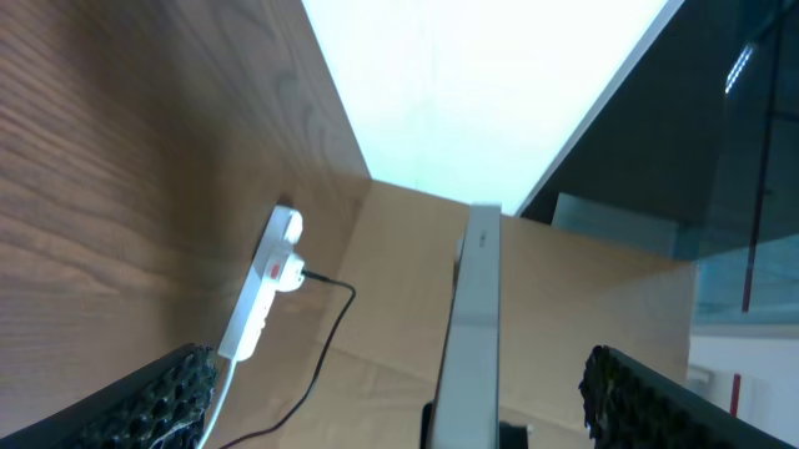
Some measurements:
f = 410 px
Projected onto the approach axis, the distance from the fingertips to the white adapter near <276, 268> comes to 36 cm.
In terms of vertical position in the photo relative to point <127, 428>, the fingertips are further up.
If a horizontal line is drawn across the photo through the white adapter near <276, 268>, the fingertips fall below it.
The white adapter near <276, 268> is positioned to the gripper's left.
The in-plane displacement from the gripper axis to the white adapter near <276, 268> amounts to 16 cm to the left and 20 cm down.
